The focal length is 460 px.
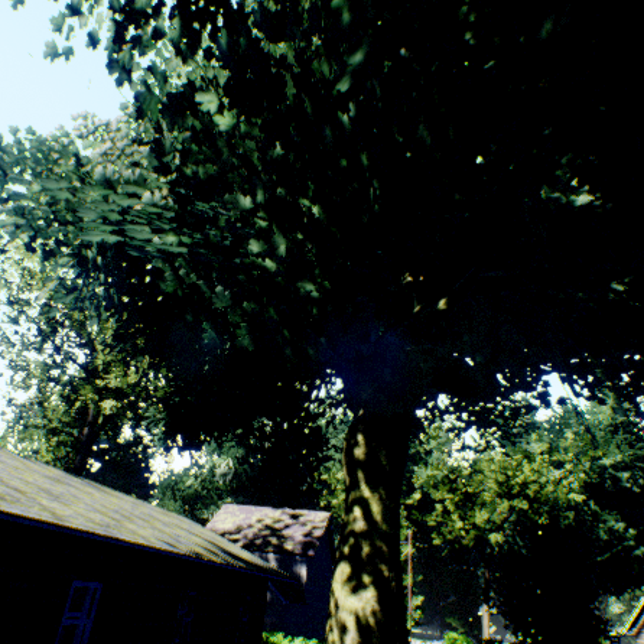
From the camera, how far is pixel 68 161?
1231 centimetres

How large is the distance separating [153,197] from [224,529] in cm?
3967

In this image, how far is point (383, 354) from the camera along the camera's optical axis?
12.5m

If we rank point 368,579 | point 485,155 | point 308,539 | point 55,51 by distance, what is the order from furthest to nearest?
point 308,539
point 485,155
point 368,579
point 55,51

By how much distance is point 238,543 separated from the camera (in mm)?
39507

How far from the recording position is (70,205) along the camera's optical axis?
33.3ft

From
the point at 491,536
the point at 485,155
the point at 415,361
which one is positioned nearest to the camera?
the point at 485,155

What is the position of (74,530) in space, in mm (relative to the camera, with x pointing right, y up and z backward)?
(-4533, -3829, -7761)

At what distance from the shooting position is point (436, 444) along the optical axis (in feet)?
259

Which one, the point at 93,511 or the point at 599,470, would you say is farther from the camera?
the point at 599,470

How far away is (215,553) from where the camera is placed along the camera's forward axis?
14335 millimetres

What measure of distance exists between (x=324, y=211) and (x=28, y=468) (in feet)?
35.4

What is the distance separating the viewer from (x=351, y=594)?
374 inches

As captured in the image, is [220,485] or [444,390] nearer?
[444,390]

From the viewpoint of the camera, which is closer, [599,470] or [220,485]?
[599,470]

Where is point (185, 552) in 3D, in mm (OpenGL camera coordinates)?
(-3570, -6042, -11366)

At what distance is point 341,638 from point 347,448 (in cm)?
402

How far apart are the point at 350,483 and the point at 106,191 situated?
27.6 feet

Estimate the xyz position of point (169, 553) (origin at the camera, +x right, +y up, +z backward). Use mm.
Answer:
(-3757, -5734, -10674)

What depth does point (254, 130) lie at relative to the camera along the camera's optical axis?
629cm

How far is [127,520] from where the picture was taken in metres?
11.6

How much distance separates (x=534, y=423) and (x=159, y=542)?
76600 millimetres

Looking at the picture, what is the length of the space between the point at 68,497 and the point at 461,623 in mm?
84521
